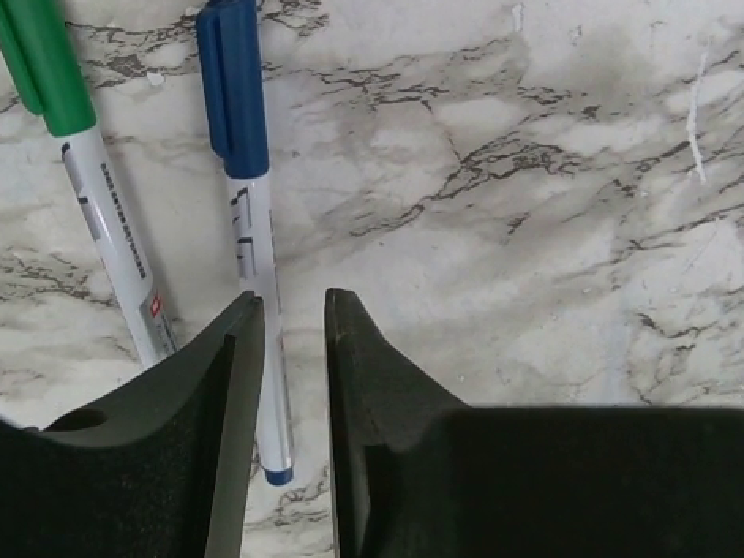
### If the camera stays put, does the blue cap at (232, 76) need to go right or left to end up horizontally centred?
right

### Getting the blue cap at (232, 76) to the green cap at (33, 29) means moving it which way on screen, right or left?
left

### If the camera-carrying gripper advances 20 mm, do the fingertips travel past the point even with the green cap at (33, 29)?
no

